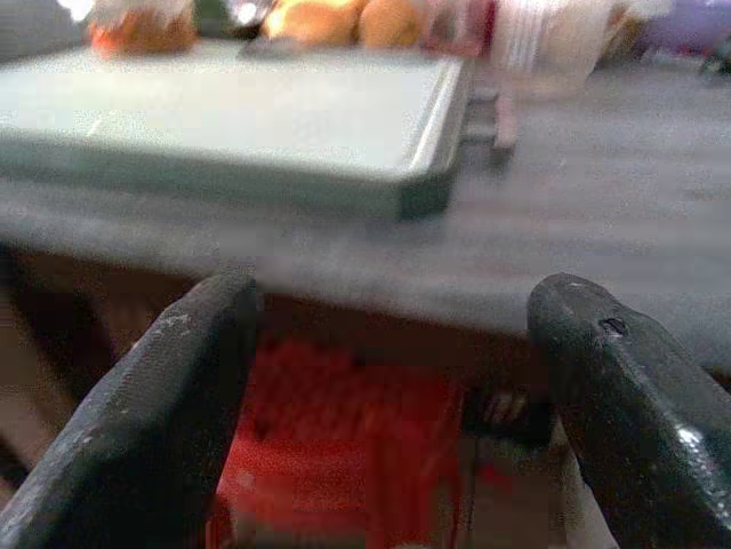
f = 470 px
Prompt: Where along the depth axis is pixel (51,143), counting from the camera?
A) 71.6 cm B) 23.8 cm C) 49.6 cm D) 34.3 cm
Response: B

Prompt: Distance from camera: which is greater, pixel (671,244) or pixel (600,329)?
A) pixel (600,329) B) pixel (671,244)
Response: B

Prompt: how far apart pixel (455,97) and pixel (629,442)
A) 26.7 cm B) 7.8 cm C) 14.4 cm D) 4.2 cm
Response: A

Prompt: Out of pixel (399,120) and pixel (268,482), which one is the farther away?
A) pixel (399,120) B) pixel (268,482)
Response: B

